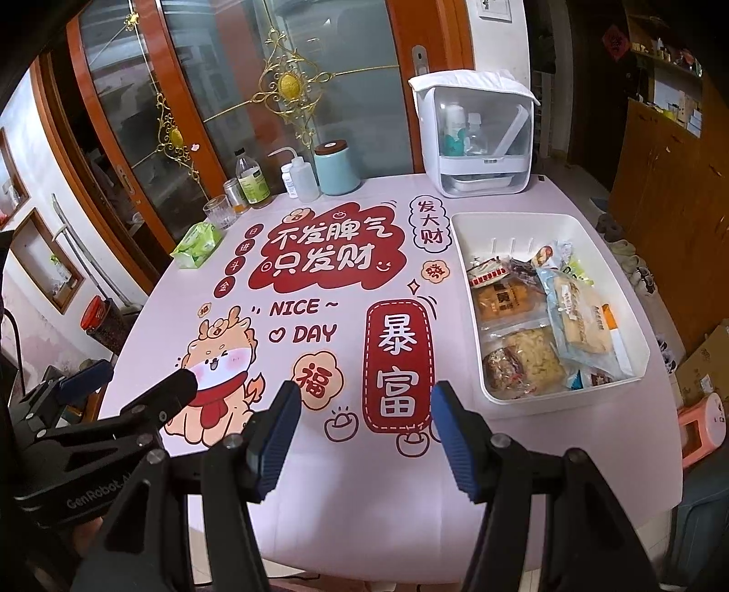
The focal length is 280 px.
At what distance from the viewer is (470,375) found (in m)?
0.344

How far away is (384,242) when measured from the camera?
542mm

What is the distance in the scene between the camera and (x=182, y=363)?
44.8 centimetres

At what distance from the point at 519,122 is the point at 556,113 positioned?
2.825 meters

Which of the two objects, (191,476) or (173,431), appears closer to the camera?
(191,476)

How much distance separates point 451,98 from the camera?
43.5 centimetres

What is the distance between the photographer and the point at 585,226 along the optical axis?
0.478m

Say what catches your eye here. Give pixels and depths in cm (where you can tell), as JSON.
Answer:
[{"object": "green tissue pack", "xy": [197, 244], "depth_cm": 64.2}, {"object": "snacks", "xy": [542, 318], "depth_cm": 29.5}, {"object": "glass bottle", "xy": [250, 180]}, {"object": "counter", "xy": [341, 478], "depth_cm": 29.2}, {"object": "tumbler", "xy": [218, 211], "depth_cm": 72.5}, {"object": "white lidded organizer", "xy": [478, 136], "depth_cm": 48.8}]

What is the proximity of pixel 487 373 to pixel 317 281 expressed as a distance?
0.334 meters

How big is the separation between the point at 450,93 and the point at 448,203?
0.265 m

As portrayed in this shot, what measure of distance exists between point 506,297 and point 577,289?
102 mm

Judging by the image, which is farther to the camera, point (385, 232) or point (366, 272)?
point (385, 232)

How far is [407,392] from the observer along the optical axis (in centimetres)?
34.9

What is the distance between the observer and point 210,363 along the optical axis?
0.436 meters

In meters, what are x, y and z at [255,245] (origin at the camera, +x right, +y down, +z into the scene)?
(-0.269, -0.167, 0.633)

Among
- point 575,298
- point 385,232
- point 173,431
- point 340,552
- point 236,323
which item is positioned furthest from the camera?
point 385,232

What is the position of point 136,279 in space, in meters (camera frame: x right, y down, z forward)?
(-1.261, -0.186, 1.141)

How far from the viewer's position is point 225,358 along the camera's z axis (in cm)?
43.5
